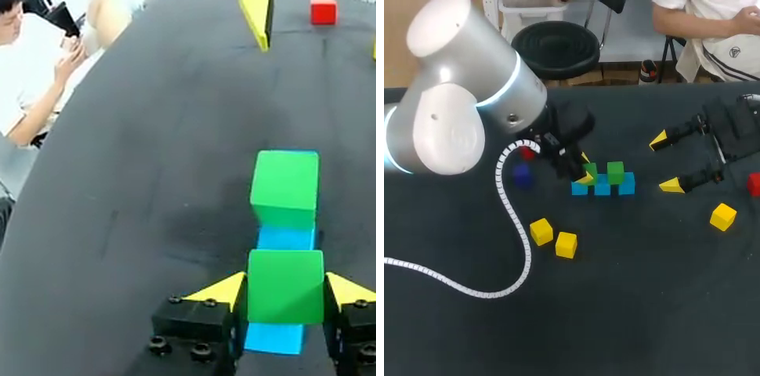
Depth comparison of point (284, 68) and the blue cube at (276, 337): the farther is point (284, 68).
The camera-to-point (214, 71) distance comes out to 274 millimeters.
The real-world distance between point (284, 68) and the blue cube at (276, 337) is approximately 239 millimeters.
